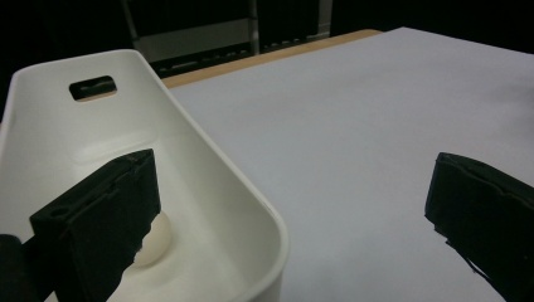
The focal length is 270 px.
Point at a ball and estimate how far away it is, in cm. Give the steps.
Pixel: (154, 242)
Opposite edges: (144, 267), (168, 220)
Apparent size = sqrt((168 - 144)**2 + (267 - 220)**2) = 53 px
Actual size ~ 3.6 cm
Depth = focal length * actual size / apparent size = 270 * 3.6 / 53 = 18.3 cm
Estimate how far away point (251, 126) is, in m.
0.325
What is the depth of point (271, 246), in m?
0.105
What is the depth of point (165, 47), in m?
1.618
